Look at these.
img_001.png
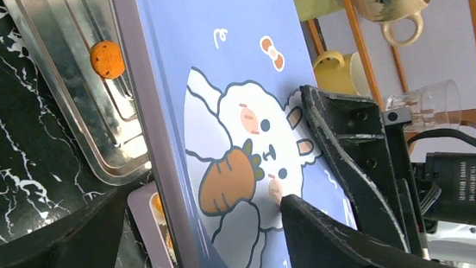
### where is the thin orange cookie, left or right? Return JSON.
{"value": "left"}

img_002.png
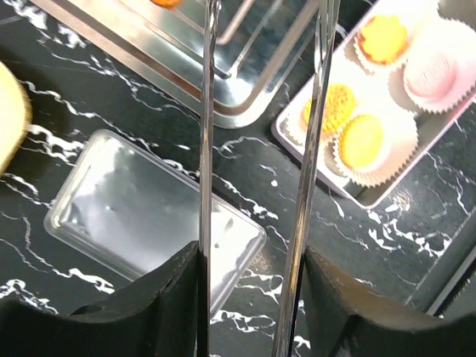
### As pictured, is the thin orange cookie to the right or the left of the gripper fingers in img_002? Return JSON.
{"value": "right"}

